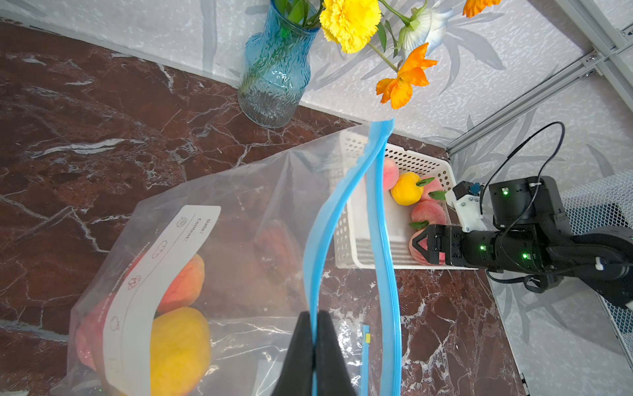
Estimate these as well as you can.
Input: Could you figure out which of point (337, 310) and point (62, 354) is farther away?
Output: point (337, 310)
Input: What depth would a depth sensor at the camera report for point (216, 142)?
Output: 41.4 centimeters
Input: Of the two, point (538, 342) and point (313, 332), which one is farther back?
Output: point (538, 342)
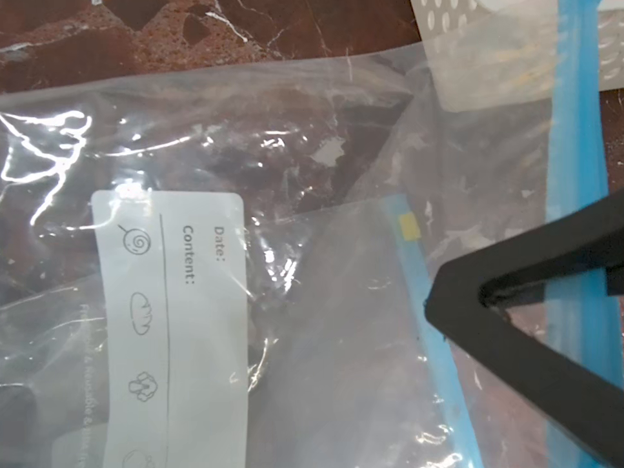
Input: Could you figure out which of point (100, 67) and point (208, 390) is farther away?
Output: point (100, 67)
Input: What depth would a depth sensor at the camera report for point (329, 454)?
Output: 20.0 centimeters
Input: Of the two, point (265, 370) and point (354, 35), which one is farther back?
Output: point (354, 35)
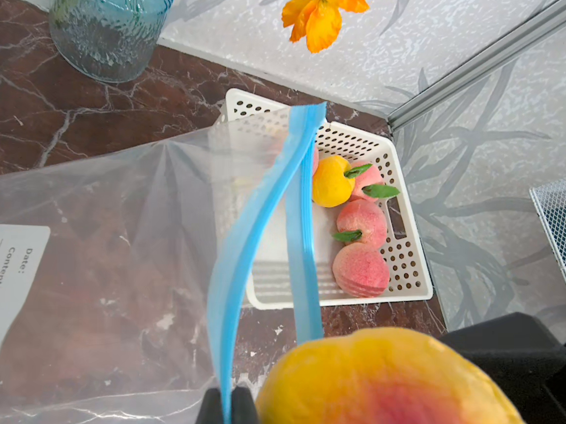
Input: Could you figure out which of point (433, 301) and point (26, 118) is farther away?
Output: point (433, 301)
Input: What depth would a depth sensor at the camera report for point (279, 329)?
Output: 44.3 centimeters
